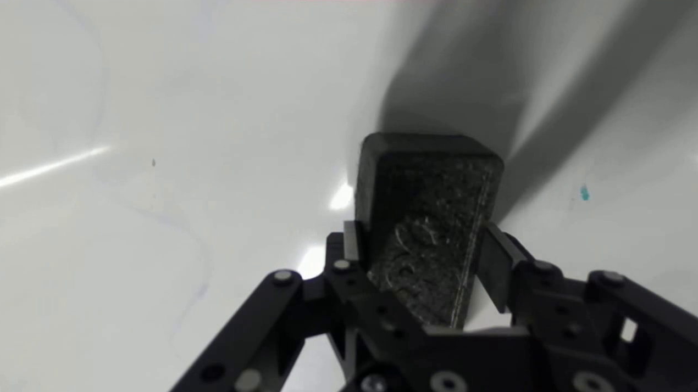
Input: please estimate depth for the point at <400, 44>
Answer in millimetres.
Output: 161 mm from the camera.
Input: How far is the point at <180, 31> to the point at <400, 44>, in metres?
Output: Close to 0.096 m.
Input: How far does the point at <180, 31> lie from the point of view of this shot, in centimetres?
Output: 16.4 cm, roughly.
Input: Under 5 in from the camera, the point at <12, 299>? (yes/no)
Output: no
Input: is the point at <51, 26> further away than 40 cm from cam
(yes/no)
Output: no
